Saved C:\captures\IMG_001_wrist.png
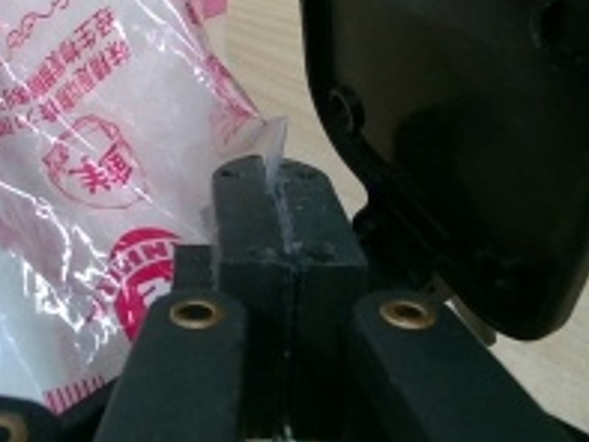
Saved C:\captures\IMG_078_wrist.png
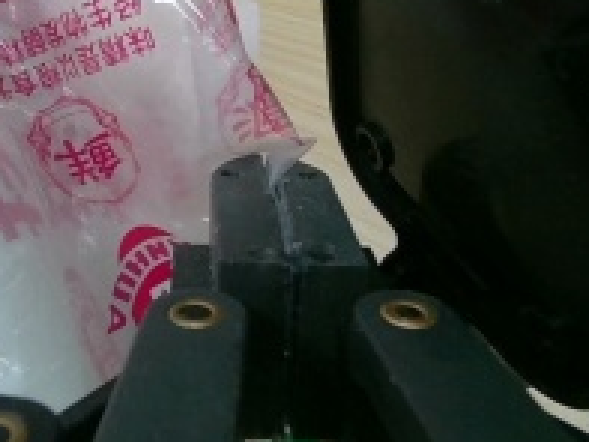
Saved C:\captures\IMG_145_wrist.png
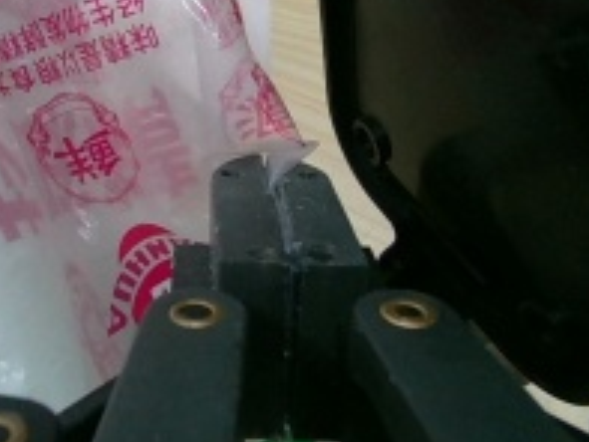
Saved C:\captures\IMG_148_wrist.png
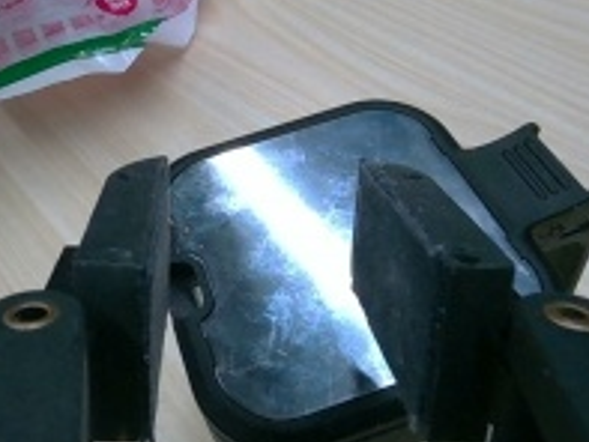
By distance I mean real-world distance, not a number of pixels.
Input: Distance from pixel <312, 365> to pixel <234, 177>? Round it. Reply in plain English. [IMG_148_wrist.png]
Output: Best guess: 0.05 m.
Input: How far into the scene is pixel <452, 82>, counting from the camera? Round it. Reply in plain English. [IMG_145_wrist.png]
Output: Roughly 0.10 m from the viewpoint.
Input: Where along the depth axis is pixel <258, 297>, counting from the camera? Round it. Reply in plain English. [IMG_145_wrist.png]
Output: It's about 0.08 m away.
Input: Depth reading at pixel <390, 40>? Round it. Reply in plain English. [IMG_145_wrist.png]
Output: I'd say 0.11 m.
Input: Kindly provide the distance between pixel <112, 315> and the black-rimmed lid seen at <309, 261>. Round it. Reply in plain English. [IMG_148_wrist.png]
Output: The distance is about 0.07 m.
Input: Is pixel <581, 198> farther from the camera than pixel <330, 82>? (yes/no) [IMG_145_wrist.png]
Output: No
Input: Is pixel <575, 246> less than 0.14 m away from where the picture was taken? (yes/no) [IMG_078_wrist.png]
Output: Yes
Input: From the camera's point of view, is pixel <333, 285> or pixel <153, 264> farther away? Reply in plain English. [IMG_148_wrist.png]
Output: I think pixel <333, 285>.
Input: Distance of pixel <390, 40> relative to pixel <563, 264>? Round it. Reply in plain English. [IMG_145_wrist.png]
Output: About 0.04 m.
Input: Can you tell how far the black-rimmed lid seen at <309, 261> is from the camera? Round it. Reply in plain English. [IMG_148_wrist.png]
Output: Around 0.14 m.
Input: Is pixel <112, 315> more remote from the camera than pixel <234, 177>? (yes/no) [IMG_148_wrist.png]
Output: No
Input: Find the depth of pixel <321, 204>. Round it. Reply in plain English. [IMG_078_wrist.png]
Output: Approximately 0.10 m.
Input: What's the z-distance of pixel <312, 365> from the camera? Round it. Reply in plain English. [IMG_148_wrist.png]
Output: Its depth is about 0.13 m.
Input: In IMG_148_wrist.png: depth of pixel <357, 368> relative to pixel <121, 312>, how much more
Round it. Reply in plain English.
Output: Roughly 0.05 m farther from the camera.
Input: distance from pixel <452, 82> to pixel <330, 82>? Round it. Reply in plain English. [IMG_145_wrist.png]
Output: Roughly 0.04 m.
